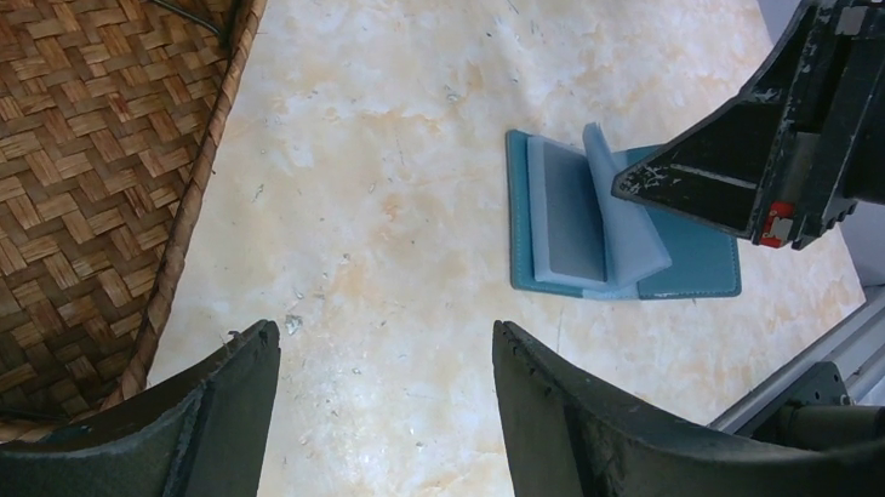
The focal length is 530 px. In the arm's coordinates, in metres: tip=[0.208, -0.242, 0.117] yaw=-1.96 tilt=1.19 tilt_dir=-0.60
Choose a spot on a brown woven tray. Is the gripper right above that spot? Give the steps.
Brown woven tray: at (49, 90)
Going straight down, the gripper lands at: (281, 364)
Offset right in the picture ≈ -0.107 m
Offset up in the picture ≈ 0.105 m
Picture right, in the arm's axes = (cos(yaw), sin(yaw)) = (cos(-1.96), sin(-1.96)) = (-0.379, -0.925)
Picture up, in the arm's axes = (-sin(yaw), cos(yaw)) = (0.925, -0.379)
Move = offset right × picture right + offset up × picture up = -0.107 × (-0.379, -0.925) + 0.105 × (0.925, -0.379) = (0.138, 0.059) m
Goal = tip + move = (0.208, -0.242) + (0.138, 0.059) = (0.346, -0.183) m
Distance to move = √(0.138² + 0.059²) = 0.150 m
Lined up (within 0.02 m)? 0.150 ≥ 0.02, so no
